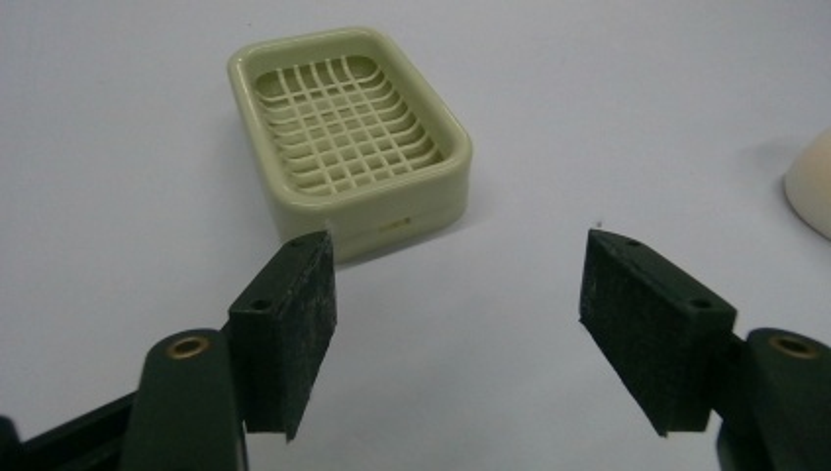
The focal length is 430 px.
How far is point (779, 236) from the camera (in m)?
0.196
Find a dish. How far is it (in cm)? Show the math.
Pixel: (351, 134)
Opposite edges: (259, 167), (445, 106)
Size in the image = √((445 − 259)² + (167 − 106)²) = 196 px
Physical size ≈ 8.4 cm
Distance = focal length × physical size / size in the image = 430 × 8.4 / 196 = 18.4 cm
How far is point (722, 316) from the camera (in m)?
0.066
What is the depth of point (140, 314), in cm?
15.7
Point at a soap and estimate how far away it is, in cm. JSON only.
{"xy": [810, 185], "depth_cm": 19.5}
